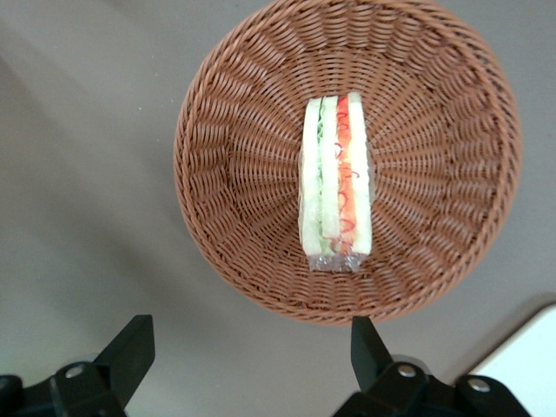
Report the point-to-point distance between the surface at (38, 381) and the surface at (497, 56). Answer in millimeters. Leave out the unit.
652
What distance is the surface at (76, 281) from the camera at? Answer in millimeters. Leave out the unit.
405
Work out whether the surface at (38, 381) or the surface at (389, 196) is the more distant one.
surface at (38, 381)
The surface at (229, 23) or the surface at (503, 361): which one is farther away from the camera?
surface at (503, 361)
Camera-to-surface at (497, 56) range? Answer in millimeters. Leave out the unit.
304
Distance, the surface at (76, 281) to the surface at (503, 361)? Answer in millimeters. Leave out the unit.
503
